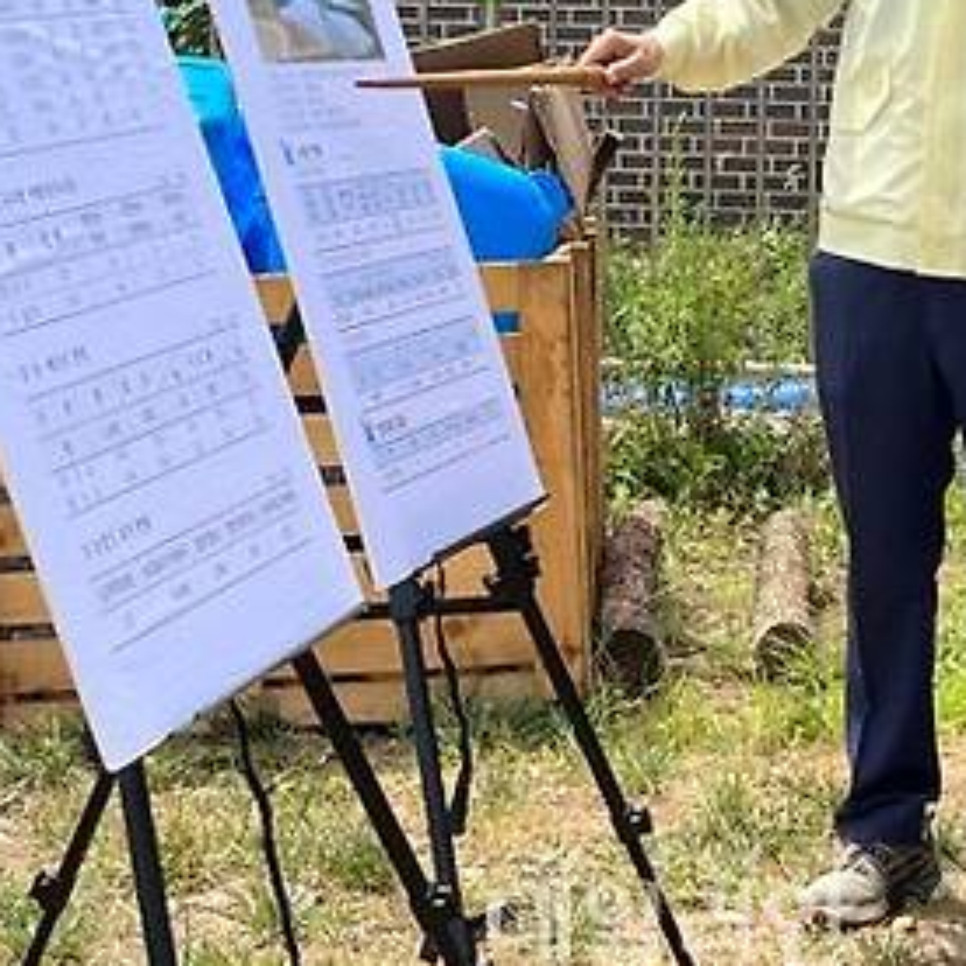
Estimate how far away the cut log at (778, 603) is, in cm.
490.6
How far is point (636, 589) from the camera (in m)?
4.645
